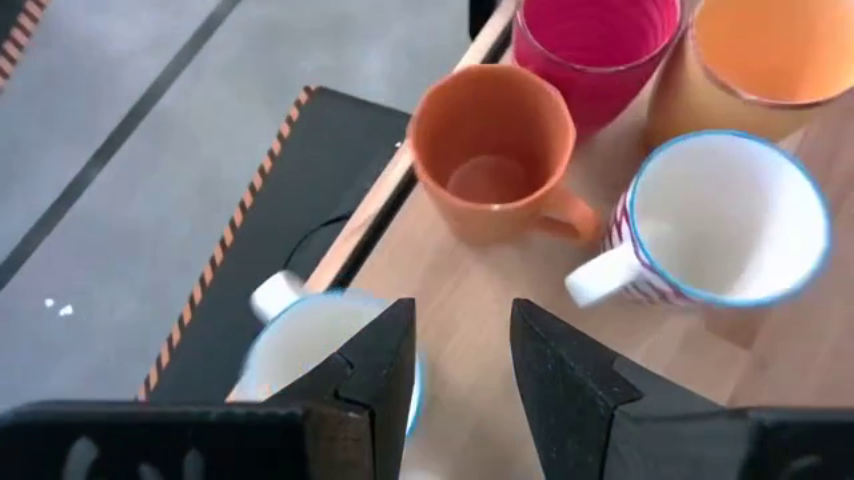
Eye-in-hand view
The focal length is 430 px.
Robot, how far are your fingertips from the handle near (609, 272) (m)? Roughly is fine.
Approximately 0.12 m
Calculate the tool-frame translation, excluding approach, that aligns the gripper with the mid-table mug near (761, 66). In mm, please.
Right by 158 mm, up by 66 mm
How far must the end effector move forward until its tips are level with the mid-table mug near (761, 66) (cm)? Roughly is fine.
Approximately 14 cm
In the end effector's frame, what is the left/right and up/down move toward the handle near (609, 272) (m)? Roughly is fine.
Right by 0.07 m, down by 0.03 m
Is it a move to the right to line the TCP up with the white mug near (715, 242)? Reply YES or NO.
YES
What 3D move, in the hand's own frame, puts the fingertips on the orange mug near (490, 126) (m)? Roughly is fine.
Right by 0.03 m, up by 0.03 m, forward by 0.19 m
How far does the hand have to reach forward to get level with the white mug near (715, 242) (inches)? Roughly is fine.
Approximately 3 in
